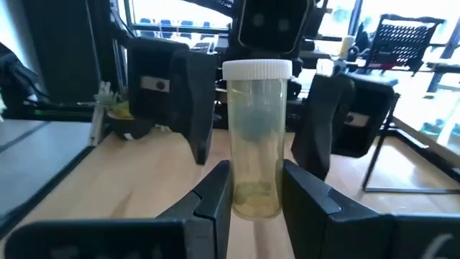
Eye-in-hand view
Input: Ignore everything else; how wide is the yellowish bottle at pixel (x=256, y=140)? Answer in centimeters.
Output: Roughly 2.2 cm.
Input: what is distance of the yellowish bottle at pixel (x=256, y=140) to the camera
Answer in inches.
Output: Approximately 3.5 in.
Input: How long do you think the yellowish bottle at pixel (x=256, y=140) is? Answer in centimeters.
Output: It comes to about 6.3 cm.
